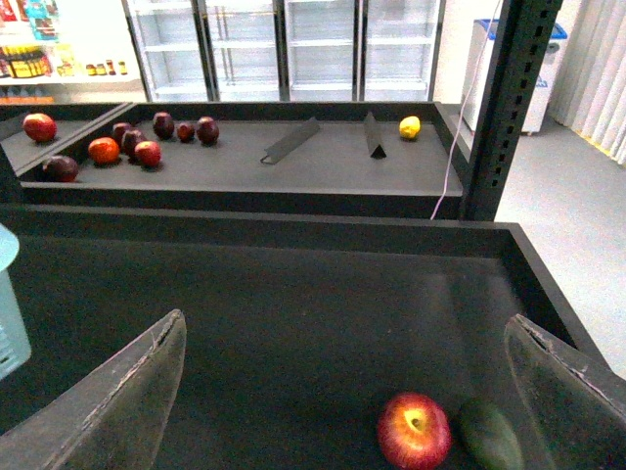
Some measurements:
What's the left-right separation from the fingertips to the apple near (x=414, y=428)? 10.2cm to the right
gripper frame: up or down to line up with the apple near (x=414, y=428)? Down
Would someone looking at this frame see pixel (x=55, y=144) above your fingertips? Yes
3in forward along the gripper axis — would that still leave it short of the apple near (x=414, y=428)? Yes
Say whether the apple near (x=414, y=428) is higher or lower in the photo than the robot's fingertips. Lower
